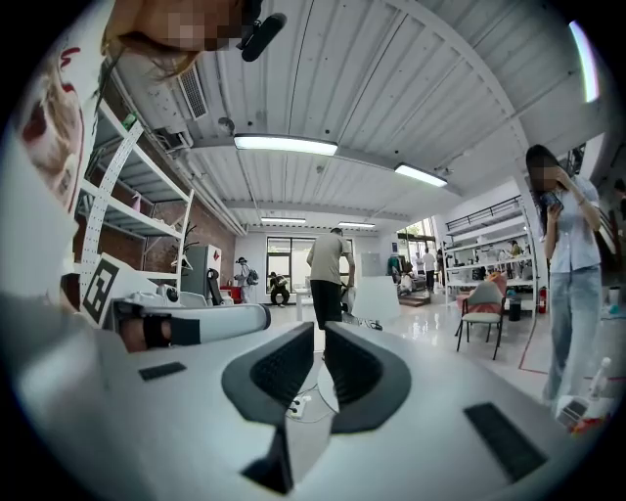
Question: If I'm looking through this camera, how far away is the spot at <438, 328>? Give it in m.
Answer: roughly 1.97 m

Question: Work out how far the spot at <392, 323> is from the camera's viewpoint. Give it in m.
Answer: roughly 2.70 m

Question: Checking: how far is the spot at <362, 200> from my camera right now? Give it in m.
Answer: roughly 3.67 m

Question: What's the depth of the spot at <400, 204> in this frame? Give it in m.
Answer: roughly 3.78 m

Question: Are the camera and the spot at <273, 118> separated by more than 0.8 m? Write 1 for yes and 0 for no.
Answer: 1

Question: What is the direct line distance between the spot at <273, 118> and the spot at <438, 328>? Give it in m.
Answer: roughly 4.07 m

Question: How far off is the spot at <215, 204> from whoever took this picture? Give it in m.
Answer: roughly 2.77 m

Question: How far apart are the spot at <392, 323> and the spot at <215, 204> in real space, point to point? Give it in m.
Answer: roughly 4.53 m

